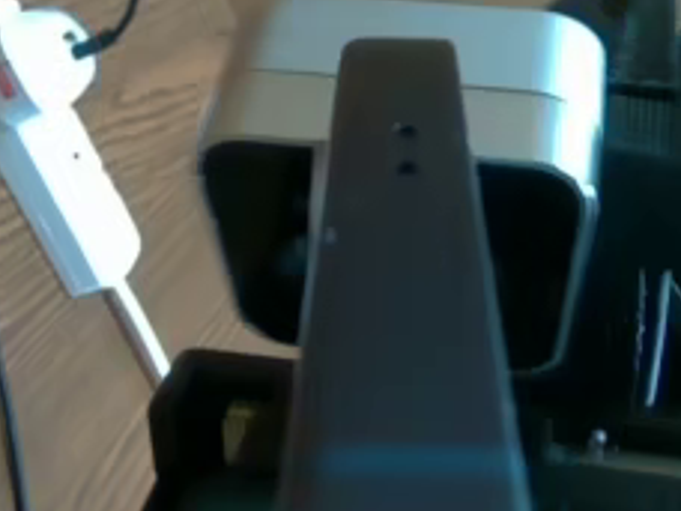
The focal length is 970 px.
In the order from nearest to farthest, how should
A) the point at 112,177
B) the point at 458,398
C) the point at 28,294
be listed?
the point at 458,398
the point at 28,294
the point at 112,177

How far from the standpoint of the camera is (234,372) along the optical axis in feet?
0.542

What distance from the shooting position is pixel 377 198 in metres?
0.091

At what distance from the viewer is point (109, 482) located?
0.544 meters

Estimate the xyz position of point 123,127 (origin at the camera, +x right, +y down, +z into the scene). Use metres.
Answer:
(-0.144, -0.086, 0.663)

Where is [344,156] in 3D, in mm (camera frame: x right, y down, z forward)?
(1, -10, 97)

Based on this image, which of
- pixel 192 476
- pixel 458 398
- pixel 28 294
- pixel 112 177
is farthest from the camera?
pixel 112 177

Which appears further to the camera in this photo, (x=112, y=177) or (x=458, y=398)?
(x=112, y=177)

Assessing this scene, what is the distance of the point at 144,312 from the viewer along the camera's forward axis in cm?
62.6

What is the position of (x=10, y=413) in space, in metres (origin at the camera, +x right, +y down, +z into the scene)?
(-0.163, 0.079, 0.487)

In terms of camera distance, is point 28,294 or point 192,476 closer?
point 192,476

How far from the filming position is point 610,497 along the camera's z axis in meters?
0.140

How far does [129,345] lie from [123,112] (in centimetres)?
16.9

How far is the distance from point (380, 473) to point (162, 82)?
2.288 ft

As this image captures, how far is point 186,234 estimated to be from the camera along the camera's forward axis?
703 millimetres

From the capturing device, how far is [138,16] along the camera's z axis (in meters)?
0.731

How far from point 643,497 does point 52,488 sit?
41.9 cm

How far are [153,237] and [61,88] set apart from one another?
16.8 centimetres

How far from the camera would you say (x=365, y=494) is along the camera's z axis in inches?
2.56

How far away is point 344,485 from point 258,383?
9.9 centimetres

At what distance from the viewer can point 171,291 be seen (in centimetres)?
66.0
